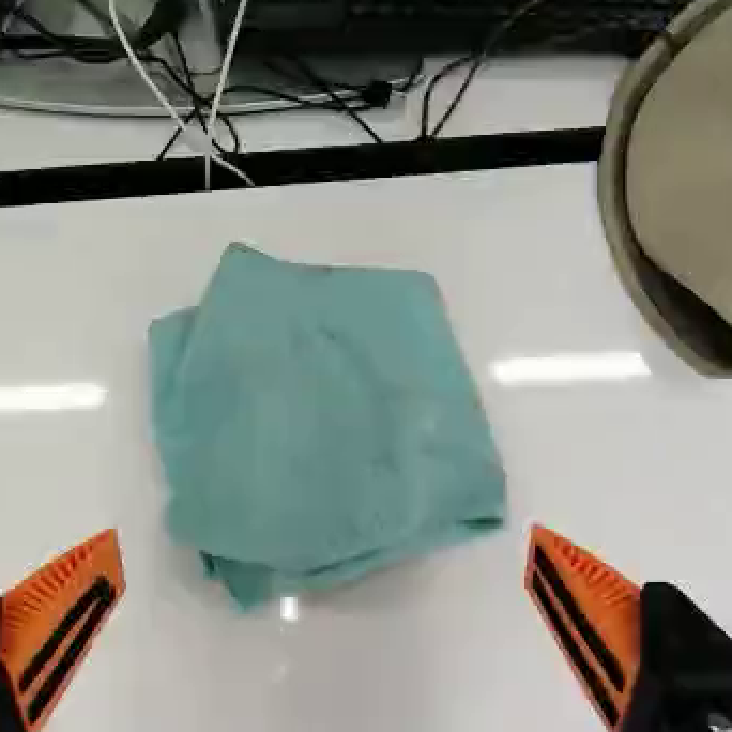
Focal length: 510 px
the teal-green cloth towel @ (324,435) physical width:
19.7 cm
